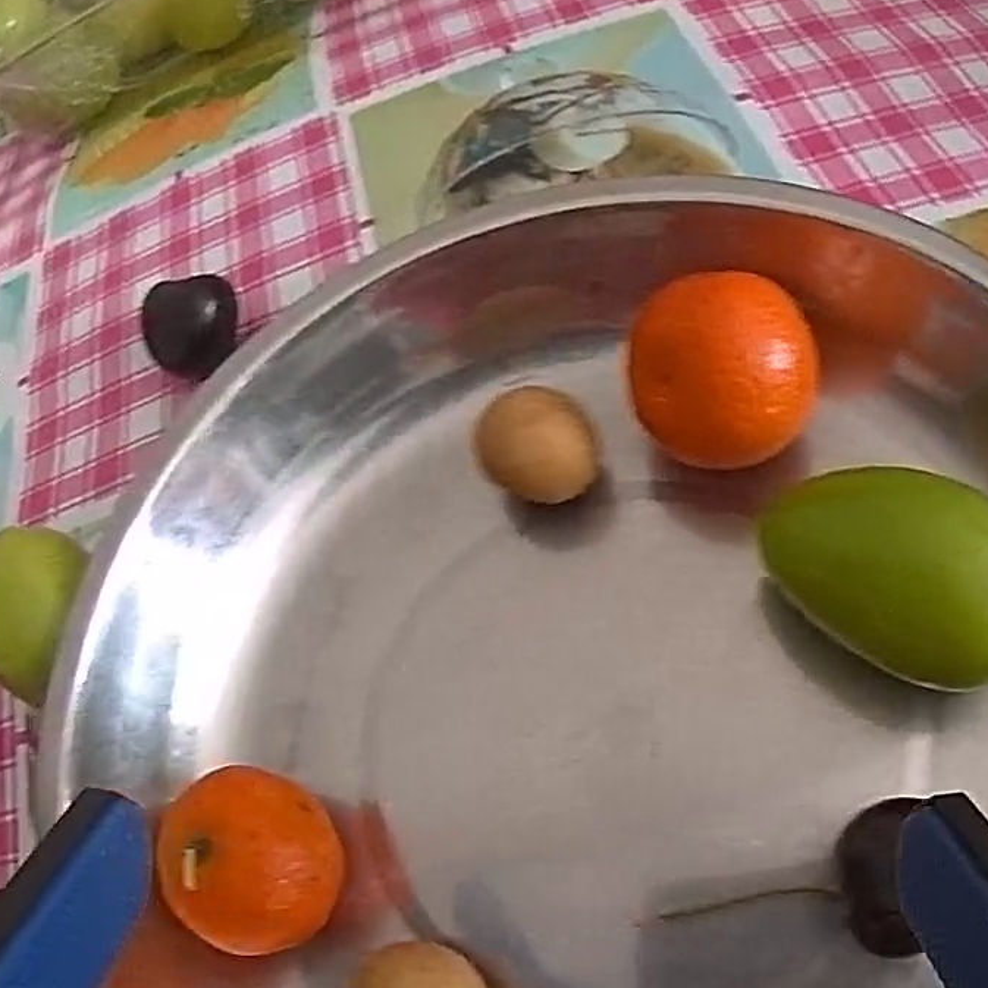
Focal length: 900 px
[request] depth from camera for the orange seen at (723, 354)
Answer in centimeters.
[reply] Somewhere near 16.5 cm.
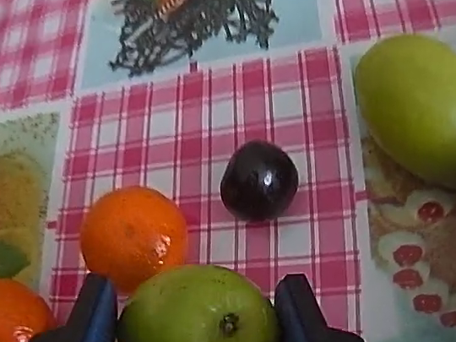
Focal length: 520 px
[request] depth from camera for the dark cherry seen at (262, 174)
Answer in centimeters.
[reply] Somewhere near 16.5 cm.
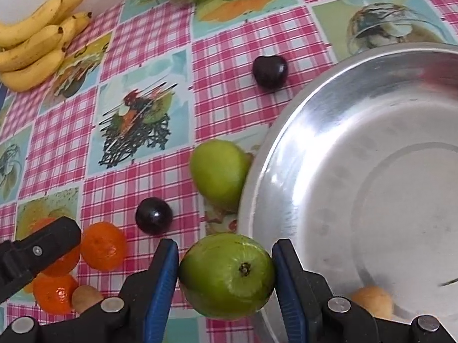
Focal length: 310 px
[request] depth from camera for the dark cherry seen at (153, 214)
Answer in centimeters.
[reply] Somewhere near 20.7 cm.
